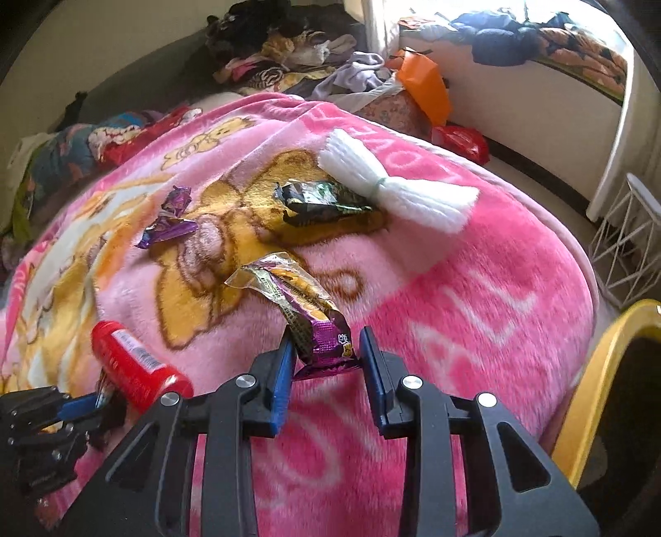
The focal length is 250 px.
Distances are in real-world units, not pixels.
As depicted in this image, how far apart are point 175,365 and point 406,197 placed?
18.8 centimetres

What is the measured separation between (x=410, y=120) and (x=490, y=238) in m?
1.292

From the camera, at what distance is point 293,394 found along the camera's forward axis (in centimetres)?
11.5

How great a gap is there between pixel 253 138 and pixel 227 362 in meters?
0.295

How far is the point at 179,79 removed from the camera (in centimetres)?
126.2

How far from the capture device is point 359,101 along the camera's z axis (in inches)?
41.42

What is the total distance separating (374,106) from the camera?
1.057 metres

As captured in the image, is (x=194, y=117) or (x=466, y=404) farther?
(x=194, y=117)

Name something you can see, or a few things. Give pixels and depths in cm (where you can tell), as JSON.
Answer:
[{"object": "dark green-black foil packet", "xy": [322, 198], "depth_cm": 19.1}, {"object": "orange bag", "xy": [426, 83], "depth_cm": 95.5}, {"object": "white wire rack", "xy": [623, 244]}, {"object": "small crumpled purple foil wrapper", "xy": [170, 219], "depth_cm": 20.2}, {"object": "yellow-rimmed bin", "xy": [600, 371]}]

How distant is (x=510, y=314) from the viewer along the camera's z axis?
0.122 metres

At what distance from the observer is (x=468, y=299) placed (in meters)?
0.134

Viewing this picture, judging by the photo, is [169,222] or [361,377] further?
[169,222]

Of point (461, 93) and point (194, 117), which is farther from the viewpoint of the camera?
point (461, 93)

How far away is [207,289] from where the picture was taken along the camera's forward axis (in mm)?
170

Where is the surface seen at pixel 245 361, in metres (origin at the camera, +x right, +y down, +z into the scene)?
(-0.047, 0.051, 0.131)

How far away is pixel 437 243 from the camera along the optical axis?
16.6cm

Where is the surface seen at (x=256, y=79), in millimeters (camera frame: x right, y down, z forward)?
(-435, -1152, 1152)

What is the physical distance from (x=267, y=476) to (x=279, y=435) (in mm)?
24
